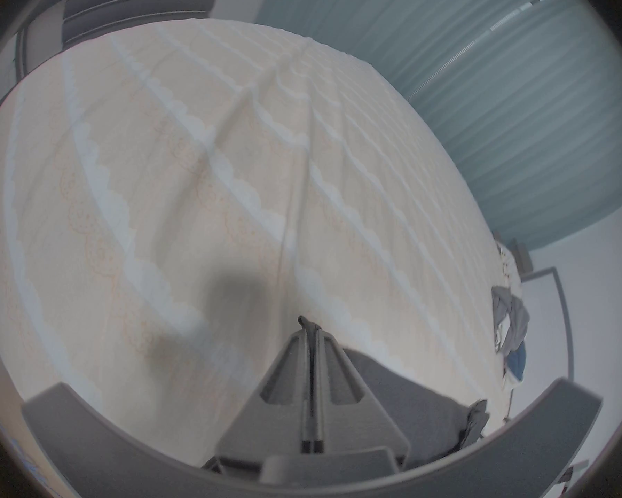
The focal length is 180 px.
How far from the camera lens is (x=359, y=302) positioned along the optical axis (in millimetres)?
140

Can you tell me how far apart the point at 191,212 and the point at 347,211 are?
4.98 inches

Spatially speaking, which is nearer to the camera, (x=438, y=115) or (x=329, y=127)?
(x=329, y=127)

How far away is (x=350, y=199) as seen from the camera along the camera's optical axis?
0.170 m

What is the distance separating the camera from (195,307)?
0.081 m

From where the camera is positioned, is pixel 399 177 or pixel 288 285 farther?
pixel 399 177

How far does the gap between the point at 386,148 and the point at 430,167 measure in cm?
23.7

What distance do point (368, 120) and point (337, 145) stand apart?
0.157 metres

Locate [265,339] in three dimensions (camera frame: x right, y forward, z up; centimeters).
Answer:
(-2.6, 9.5, -5.1)

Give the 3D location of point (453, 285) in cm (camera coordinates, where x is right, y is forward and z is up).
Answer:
(24.1, 25.6, -6.4)

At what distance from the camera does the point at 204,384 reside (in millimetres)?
70

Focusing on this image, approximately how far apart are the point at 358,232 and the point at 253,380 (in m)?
0.138

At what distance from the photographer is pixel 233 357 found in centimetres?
8.3

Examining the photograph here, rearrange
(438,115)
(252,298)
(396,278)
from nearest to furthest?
(252,298), (396,278), (438,115)

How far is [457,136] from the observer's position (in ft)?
3.019

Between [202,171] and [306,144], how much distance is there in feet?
0.333

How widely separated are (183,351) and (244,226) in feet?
0.254

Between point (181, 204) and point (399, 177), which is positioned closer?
point (181, 204)

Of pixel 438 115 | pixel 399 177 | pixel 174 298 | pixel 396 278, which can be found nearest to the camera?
pixel 174 298

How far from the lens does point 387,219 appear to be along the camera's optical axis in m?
0.196

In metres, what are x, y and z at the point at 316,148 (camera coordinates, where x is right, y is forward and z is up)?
(0.006, 0.168, 0.102)

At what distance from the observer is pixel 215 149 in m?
0.109

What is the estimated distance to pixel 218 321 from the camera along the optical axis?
0.085 metres
